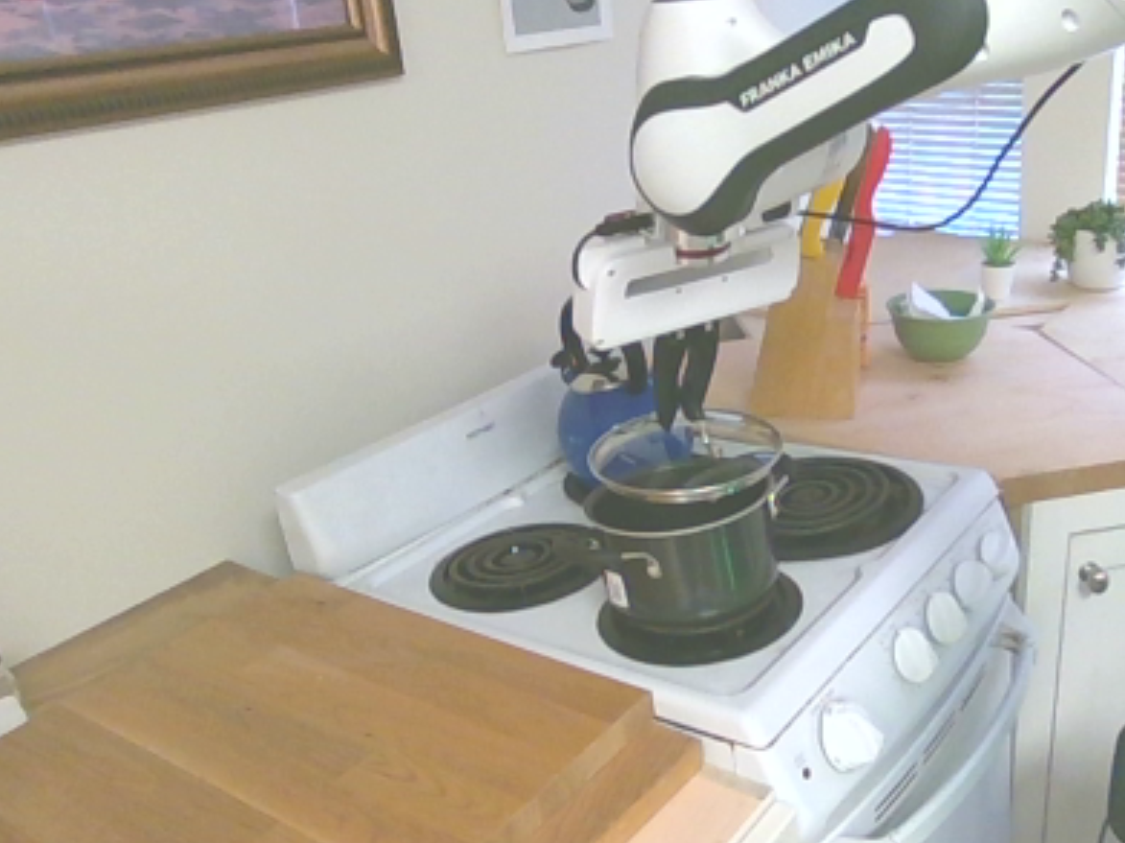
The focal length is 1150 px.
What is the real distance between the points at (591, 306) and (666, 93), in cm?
19.6
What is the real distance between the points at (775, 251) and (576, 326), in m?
0.178
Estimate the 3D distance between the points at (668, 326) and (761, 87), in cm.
27.6
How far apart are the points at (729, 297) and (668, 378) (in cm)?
8.4
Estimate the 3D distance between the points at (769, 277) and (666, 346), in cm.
10.4
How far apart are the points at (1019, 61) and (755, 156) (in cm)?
15.7
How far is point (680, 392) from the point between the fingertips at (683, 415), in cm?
3.5
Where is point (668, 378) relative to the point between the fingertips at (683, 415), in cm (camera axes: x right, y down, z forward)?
-1.2, -3.0, -3.5
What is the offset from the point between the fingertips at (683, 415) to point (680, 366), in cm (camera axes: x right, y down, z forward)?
-0.2, -3.8, -4.4
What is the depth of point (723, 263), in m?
0.916
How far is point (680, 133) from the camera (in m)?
0.702
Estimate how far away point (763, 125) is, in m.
0.674
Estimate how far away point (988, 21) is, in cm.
59.8
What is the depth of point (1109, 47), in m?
0.616
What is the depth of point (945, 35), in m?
0.600
